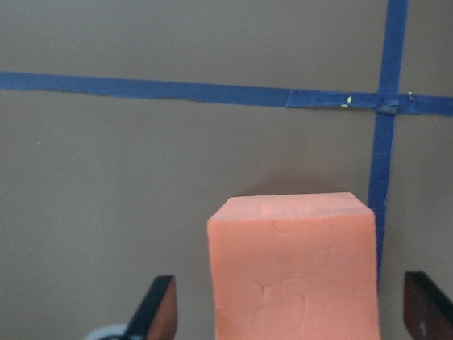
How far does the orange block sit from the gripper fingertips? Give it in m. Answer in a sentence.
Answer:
The fingertips are 0.033m from the orange block.
